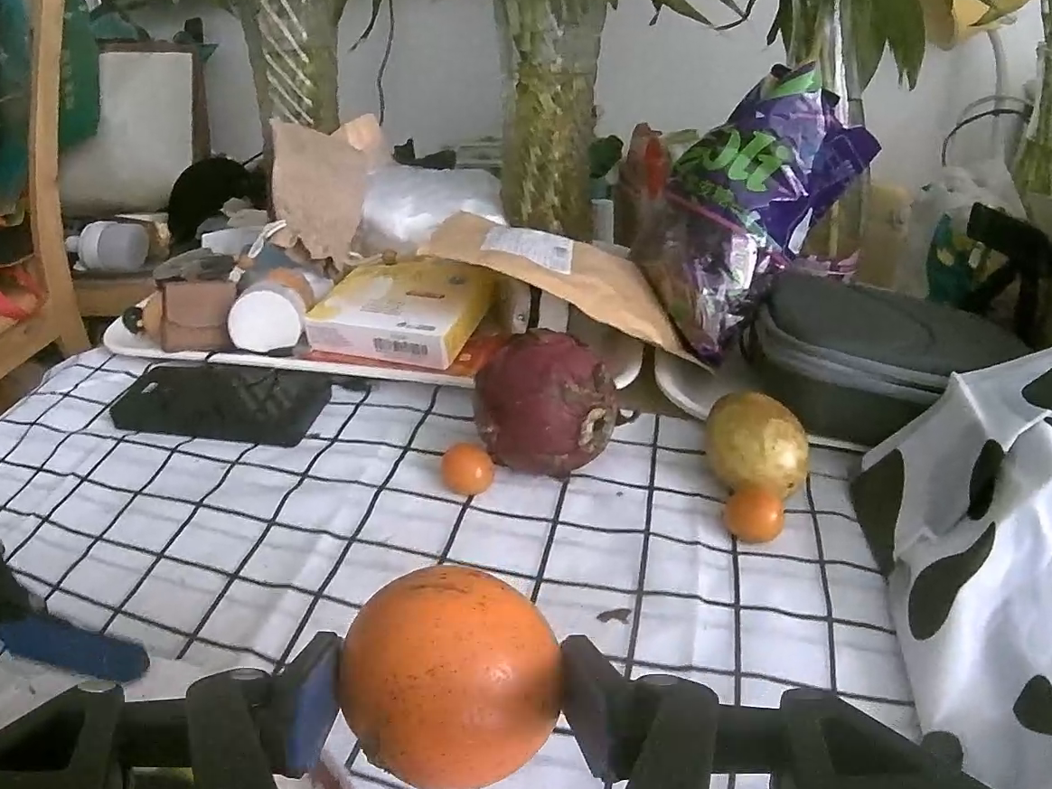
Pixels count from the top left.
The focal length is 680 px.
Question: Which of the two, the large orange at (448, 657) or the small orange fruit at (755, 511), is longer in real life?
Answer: The large orange.

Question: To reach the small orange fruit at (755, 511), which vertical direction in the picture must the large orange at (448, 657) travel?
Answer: Up.

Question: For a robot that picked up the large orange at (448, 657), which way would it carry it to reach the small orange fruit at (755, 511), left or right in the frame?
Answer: Right.

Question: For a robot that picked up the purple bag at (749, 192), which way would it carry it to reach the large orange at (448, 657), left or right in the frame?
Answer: Left.

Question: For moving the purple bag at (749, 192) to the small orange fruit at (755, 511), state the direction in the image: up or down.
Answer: Down.

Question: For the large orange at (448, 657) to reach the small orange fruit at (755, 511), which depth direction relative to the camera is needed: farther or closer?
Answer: Farther.

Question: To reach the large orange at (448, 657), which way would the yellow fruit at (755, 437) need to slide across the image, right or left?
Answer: Left.

